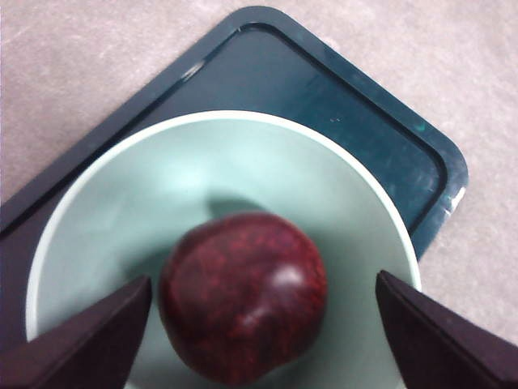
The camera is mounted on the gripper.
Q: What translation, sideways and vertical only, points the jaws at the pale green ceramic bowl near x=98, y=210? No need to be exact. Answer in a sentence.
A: Relative to where the gripper currently aims, the pale green ceramic bowl lies 58 mm left and 22 mm up.
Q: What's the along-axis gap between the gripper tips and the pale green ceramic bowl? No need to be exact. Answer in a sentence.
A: Only counting the approach direction, the pale green ceramic bowl is forward of the fingertip plane by 12 mm.
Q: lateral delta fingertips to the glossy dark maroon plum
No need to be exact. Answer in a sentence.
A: With respect to the gripper tips, the lateral displacement of the glossy dark maroon plum is 7 mm left.
